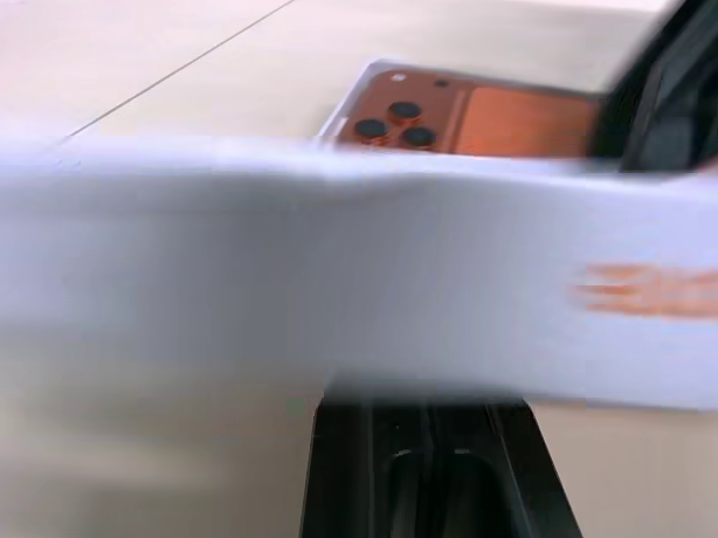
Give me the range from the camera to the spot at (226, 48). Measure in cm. 30.0 cm.
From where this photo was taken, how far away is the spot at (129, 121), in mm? 240 mm.
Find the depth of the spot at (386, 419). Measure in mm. 63 mm.
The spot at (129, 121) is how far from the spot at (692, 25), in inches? 9.5 in.
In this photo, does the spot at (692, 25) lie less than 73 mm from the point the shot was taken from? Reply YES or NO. NO.
